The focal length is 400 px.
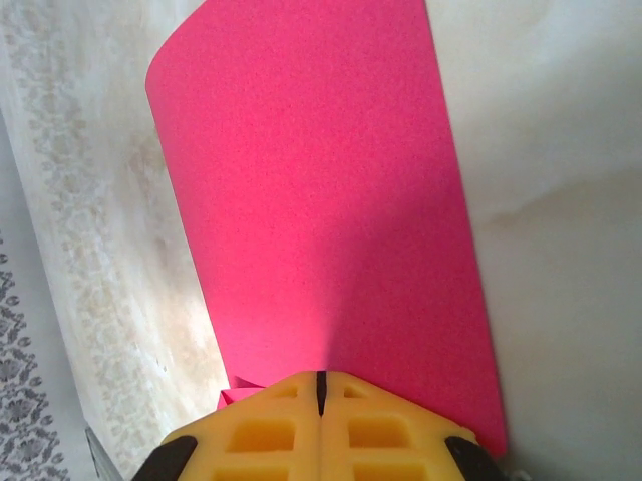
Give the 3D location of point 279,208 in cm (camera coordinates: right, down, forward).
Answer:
(-1.0, -0.8, 9.3)

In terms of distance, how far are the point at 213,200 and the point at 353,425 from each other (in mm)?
74

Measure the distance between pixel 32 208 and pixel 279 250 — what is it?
506mm

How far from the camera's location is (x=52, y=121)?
0.28 metres

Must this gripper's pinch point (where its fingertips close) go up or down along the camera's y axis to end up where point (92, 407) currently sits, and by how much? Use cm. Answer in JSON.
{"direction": "down", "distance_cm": 15.5}

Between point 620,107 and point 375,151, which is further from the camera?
point 375,151

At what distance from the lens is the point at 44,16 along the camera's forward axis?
0.23 m

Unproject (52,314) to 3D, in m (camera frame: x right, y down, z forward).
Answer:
(-0.382, 0.099, 0.555)

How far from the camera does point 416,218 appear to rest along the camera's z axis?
0.216ft

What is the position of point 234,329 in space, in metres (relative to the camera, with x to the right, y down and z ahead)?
(-0.027, 0.026, 0.123)

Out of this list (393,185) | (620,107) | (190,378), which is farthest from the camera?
(190,378)

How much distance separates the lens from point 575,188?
49 millimetres

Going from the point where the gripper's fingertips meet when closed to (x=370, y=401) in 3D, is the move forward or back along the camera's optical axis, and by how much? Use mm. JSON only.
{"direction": "back", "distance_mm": 18}

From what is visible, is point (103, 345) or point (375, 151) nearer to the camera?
point (375, 151)

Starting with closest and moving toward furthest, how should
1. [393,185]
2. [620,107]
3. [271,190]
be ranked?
[620,107], [393,185], [271,190]

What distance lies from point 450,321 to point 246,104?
0.07 meters

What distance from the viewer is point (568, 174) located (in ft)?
0.16

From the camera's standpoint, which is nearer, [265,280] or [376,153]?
[376,153]

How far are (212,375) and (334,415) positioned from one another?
97 millimetres

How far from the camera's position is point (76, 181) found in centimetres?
25.8

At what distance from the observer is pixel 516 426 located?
0.06 metres

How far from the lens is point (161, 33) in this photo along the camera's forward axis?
0.12 m

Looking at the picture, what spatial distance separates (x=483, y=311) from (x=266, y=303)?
6.1 cm

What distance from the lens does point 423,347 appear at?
7.1cm

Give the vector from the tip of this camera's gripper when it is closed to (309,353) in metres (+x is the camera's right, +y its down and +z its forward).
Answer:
(-0.004, -0.009, 0.004)

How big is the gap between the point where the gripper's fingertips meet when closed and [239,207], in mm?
52

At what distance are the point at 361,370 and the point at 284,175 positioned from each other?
0.05 meters
